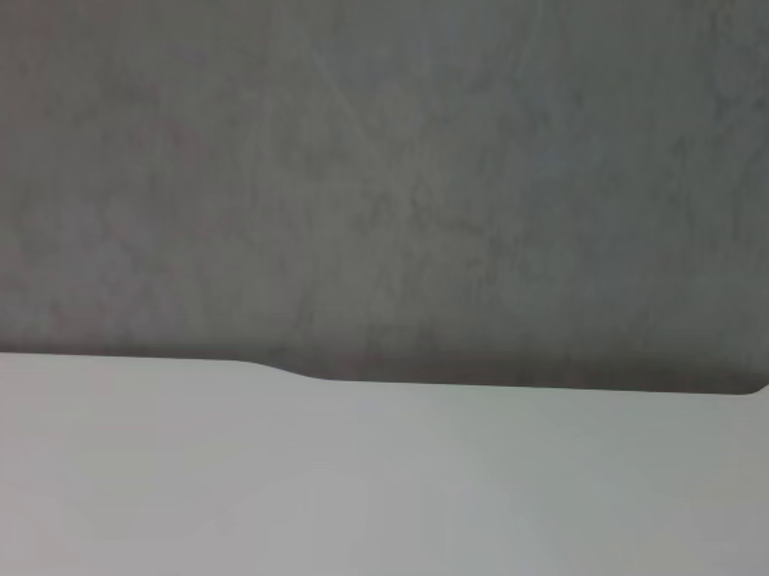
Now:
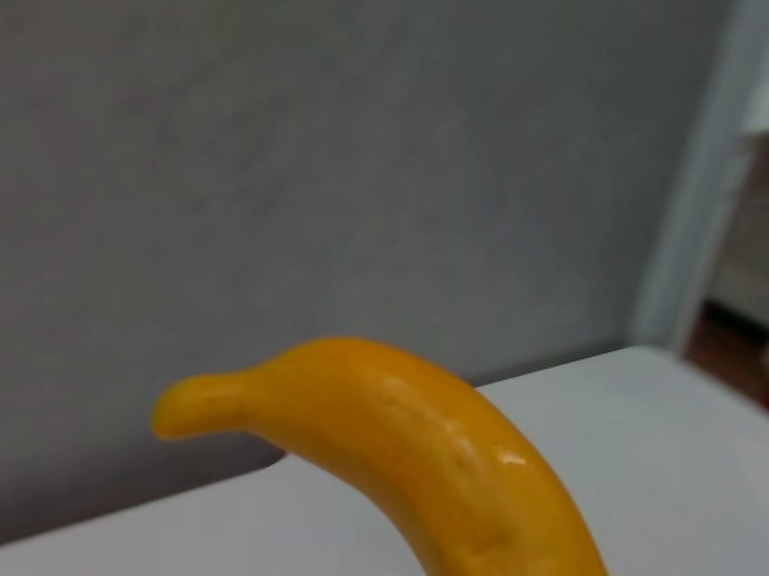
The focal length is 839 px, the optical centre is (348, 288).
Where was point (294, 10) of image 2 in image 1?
out of view
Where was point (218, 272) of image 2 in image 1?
[703, 198]
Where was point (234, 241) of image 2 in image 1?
[725, 168]
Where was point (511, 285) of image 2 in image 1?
out of view
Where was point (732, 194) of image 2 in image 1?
out of view
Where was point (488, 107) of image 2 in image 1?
out of view
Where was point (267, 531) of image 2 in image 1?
[740, 447]
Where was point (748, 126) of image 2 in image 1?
out of view
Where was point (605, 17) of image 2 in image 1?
out of view
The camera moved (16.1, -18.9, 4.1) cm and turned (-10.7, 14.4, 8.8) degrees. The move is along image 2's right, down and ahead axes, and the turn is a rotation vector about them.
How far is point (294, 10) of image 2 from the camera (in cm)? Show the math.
In image 1: out of view, so can't triangulate
Depth by eye: about 49.2 cm
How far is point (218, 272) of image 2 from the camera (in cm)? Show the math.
In image 1: (703, 198)
Lens distortion: small
Corrected for the turn = (703, 198) rotated by (10.7, -14.4, -8.8) degrees = (455, 9)
Disparity in y = 9 - 272 = -263 px
Pixels from centre = 9 - 288 = -279 px
Depth = (focal length * move down - pixels from centre * move ahead) / disparity = (839 * (-18.9) - (-279) * 4.1) / (-263) = (-15857.1 - (-1143.9)) / (-263) = -14713.2 / (-263) = 55.9 cm
